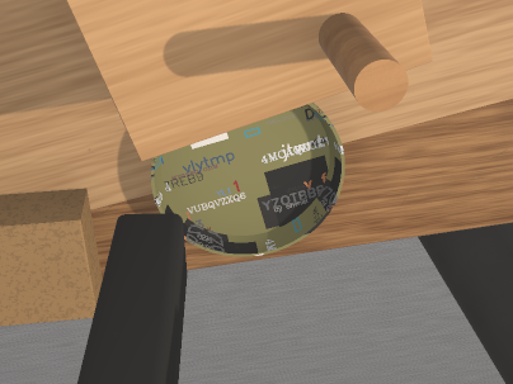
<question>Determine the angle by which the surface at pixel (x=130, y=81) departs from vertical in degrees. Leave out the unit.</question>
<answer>90</answer>
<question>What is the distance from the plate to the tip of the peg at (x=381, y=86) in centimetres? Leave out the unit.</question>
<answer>5.6</answer>
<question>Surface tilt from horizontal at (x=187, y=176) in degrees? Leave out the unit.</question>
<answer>0</answer>
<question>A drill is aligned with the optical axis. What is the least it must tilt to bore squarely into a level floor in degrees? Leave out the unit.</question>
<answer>31</answer>
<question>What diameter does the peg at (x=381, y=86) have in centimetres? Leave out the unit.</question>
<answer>1.8</answer>
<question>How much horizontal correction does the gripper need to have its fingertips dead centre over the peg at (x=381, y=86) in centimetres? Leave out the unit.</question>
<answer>3.8</answer>
